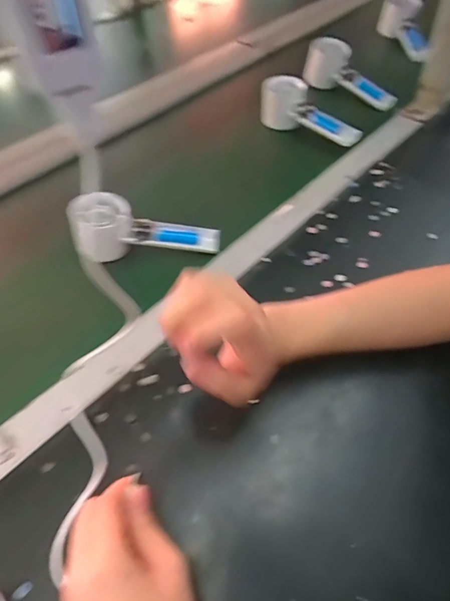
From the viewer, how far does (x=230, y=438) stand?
1.109 ft

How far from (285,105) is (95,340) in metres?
0.440

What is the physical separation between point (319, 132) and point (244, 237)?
0.215 meters

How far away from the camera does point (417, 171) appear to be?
756 millimetres

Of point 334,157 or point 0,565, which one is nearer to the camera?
point 0,565

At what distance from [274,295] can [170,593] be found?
27.5 centimetres

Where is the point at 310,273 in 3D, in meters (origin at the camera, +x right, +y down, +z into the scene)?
(0.095, -0.030, 0.436)

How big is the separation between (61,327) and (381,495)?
446 millimetres

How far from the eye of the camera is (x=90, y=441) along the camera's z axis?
298 mm

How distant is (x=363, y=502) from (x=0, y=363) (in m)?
0.470

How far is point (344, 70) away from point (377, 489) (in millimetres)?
604

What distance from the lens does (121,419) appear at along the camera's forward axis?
340 millimetres

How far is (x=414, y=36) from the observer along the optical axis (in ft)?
2.225

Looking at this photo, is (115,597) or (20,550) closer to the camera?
(115,597)

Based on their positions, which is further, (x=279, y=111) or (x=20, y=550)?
(x=279, y=111)

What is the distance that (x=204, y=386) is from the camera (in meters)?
0.246

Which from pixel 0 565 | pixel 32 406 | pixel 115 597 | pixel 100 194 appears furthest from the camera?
pixel 100 194

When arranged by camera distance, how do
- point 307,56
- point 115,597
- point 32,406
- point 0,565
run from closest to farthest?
1. point 115,597
2. point 0,565
3. point 32,406
4. point 307,56

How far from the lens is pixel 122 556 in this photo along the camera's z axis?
0.772 ft

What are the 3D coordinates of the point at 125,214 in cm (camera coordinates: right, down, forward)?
(-11.0, -9.4, 43.4)

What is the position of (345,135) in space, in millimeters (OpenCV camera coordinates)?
(166, -228, 548)

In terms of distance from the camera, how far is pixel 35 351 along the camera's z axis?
549 mm

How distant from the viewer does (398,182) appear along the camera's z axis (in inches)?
20.24
